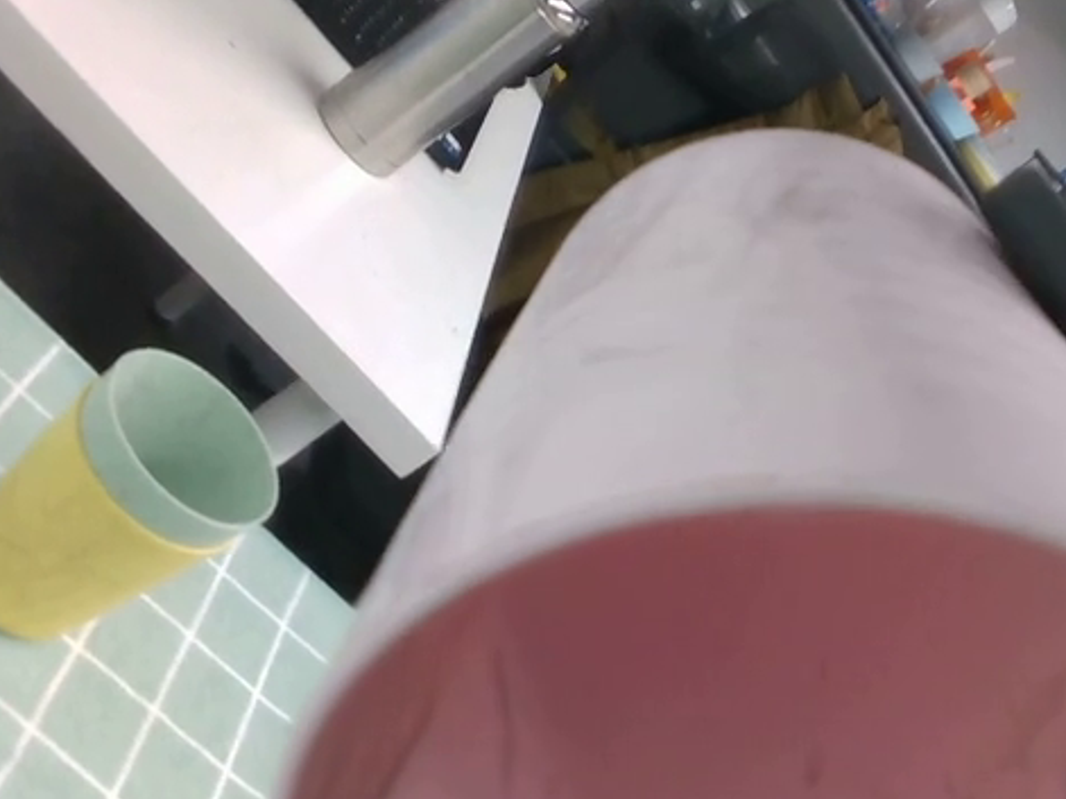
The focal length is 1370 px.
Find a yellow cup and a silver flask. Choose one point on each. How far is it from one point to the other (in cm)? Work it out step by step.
Yellow cup: at (84, 519), depth ~ 47.2 cm
Silver flask: at (460, 44), depth ~ 103.2 cm
Difference across the image ~ 29.0 cm
Depth difference = 103.2 - 47.2 = 56.0 cm
Straight-line distance = sqrt(difference across the image**2 + depth difference**2) = sqrt(29.0**2 + 56.0**2) = 63.1 cm
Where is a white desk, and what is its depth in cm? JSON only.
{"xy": [152, 89], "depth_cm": 85.1}
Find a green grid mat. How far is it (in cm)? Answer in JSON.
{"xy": [84, 768], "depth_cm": 50.3}
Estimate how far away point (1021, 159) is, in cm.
285.0
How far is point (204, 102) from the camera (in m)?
0.901
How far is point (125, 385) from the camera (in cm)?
48.8
